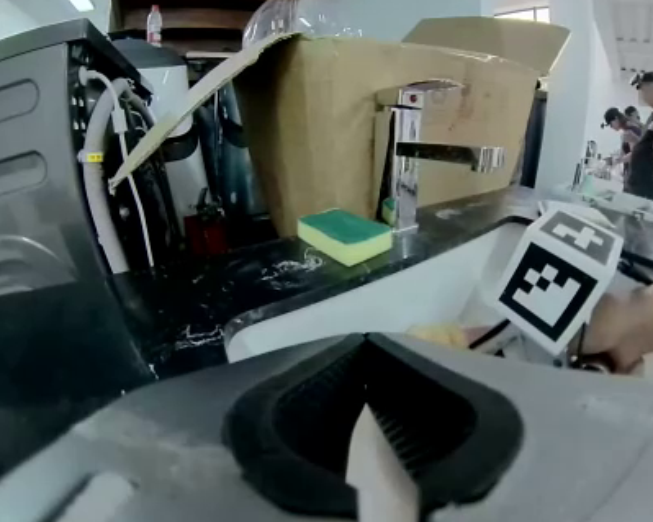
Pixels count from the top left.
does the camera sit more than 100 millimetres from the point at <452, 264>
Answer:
Yes
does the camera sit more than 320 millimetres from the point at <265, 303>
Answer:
No
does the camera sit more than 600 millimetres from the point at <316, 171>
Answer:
No
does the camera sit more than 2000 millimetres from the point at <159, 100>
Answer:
No
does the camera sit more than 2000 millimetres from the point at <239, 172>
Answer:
No
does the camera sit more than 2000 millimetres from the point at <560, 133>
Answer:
No
